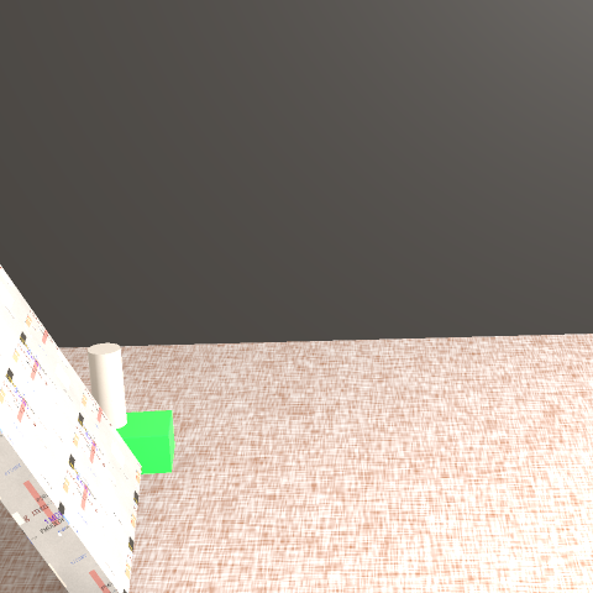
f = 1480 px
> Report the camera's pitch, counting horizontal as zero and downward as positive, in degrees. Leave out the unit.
18
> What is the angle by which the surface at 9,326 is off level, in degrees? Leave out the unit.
62
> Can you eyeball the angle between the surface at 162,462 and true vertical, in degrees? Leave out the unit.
0
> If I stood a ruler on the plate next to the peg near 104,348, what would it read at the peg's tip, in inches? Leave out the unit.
1.8
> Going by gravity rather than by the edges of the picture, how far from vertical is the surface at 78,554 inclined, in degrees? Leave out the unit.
0
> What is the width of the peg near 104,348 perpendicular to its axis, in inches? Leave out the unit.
0.7
